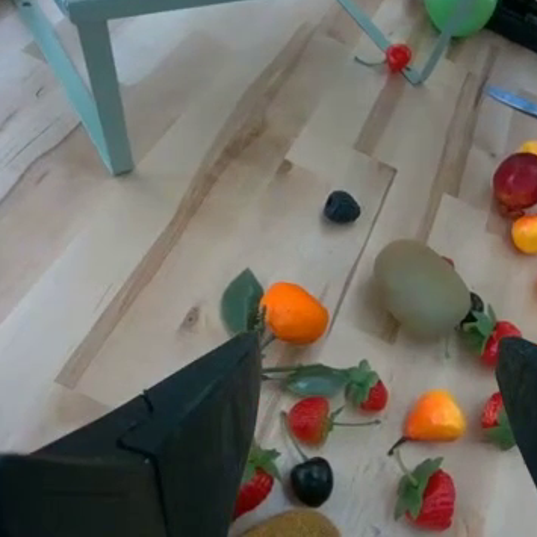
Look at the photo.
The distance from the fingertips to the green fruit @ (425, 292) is 8.4 inches.
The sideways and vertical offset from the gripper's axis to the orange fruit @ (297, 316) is 1.3 inches to the left and 2.7 inches down.
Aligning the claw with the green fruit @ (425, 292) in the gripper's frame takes 1.8 inches to the right and 2.6 inches down.
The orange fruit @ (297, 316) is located 7.1 inches from the end effector's fingertips.
